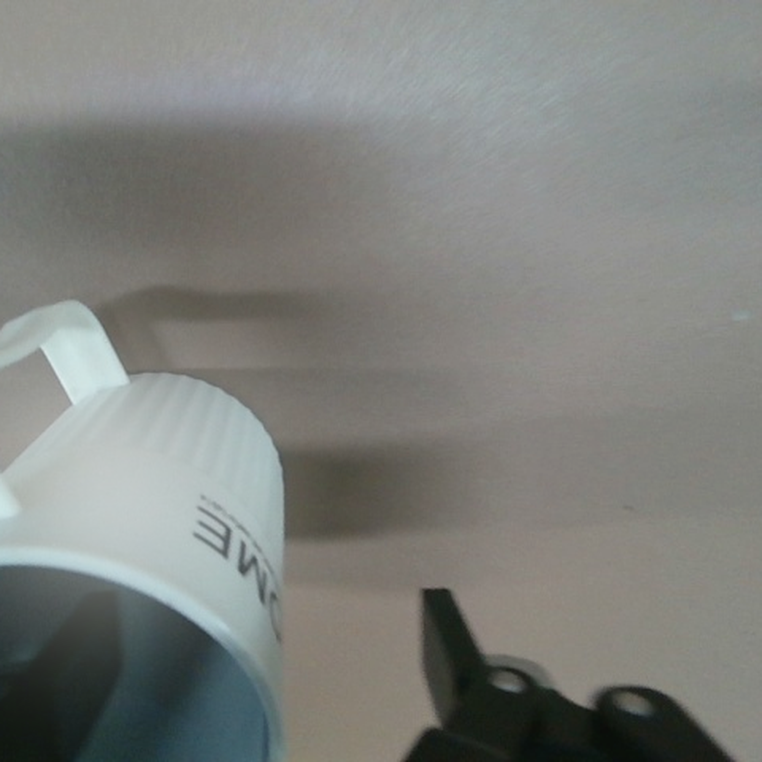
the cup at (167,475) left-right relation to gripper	Left.
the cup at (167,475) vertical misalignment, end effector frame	Up 4.3 centimetres.
